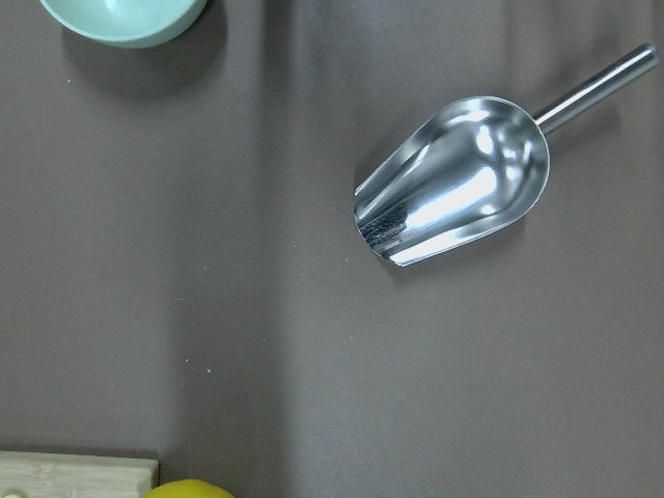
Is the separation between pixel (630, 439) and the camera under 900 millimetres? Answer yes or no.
Yes

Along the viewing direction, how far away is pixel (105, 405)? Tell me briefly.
Depth: 387 millimetres.

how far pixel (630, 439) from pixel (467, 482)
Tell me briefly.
Estimated: 134 millimetres.

